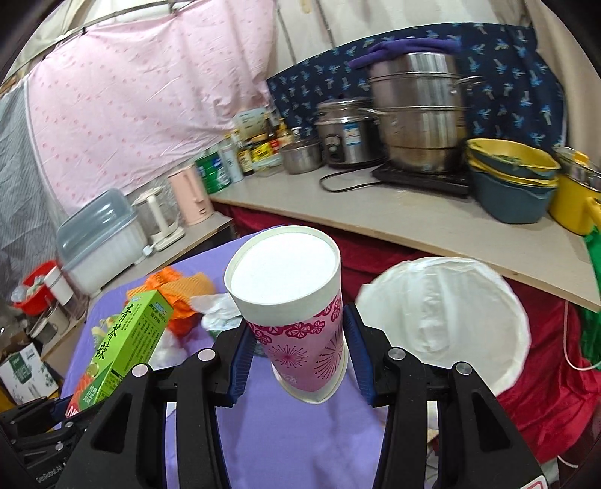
more remote of point (x=255, y=151) and point (x=220, y=309): point (x=255, y=151)
depth reading for point (x=312, y=249) (centimetres): 10
point (x=223, y=66) / point (x=413, y=363) distance (centimetres): 136
distance from camera to point (x=144, y=278) (centimetres): 58
point (x=413, y=363) depth from viewpoint (centimetres): 7
